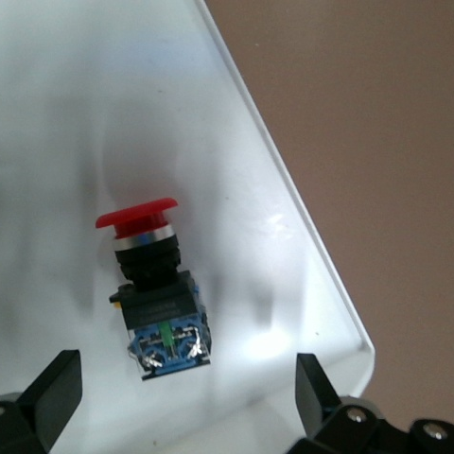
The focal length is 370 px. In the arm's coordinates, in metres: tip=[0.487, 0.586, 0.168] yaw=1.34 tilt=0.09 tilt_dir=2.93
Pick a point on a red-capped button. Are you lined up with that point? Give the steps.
Red-capped button: pixel (143, 218)
Spot straight below the gripper: (192, 355)
Offset right in the picture: about -0.023 m
Offset up in the picture: about 0.064 m
Picture right, in the arm's axes = (cos(yaw), sin(yaw)) = (cos(1.34), sin(1.34)) = (0.229, 0.973)
Picture up, in the arm's axes = (-sin(yaw), cos(yaw)) = (-0.973, 0.229)
Move = offset right * picture right + offset up * picture up = -0.023 * (0.229, 0.973) + 0.064 * (-0.973, 0.229) = (-0.068, -0.008) m
Target = tip + move = (0.487, 0.586) + (-0.068, -0.008) = (0.419, 0.578) m
Length of the move = sqrt((-0.068)^2 + (-0.008)^2) = 0.068 m
Lined up (within 0.02 m)? 0.068 >= 0.02, so no
